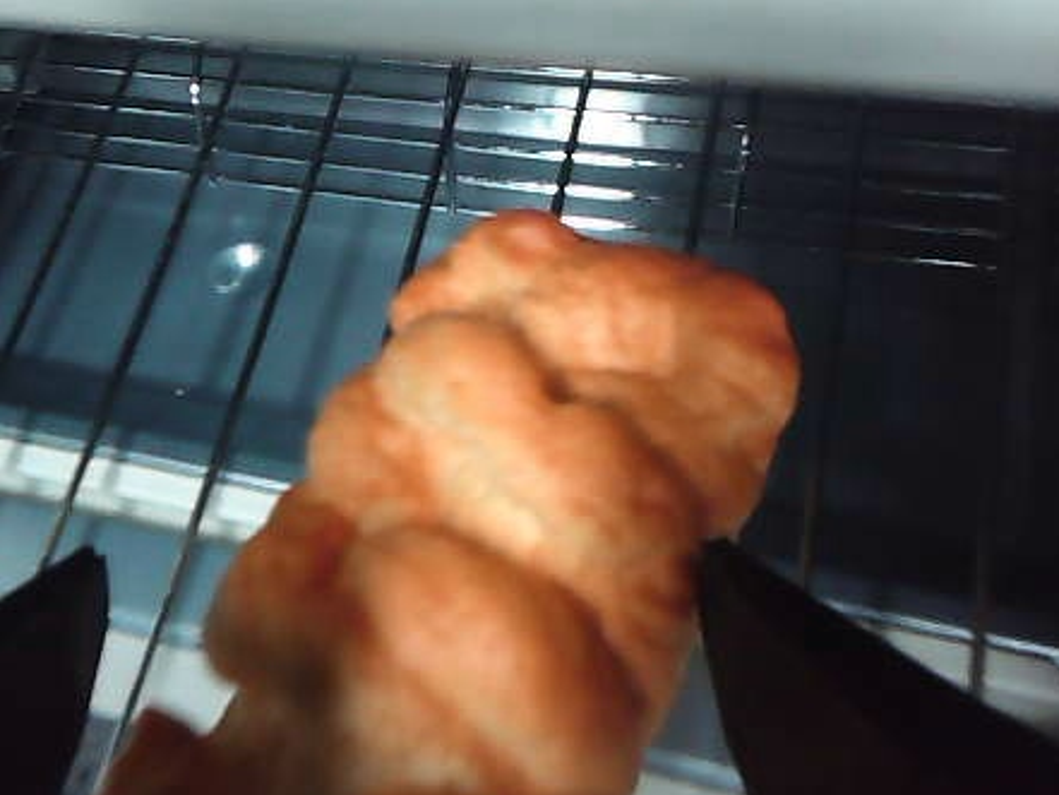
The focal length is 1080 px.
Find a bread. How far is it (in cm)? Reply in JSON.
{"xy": [455, 630], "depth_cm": 11.3}
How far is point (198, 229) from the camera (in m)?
0.273
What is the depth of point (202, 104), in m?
0.280
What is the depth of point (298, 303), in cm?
25.9
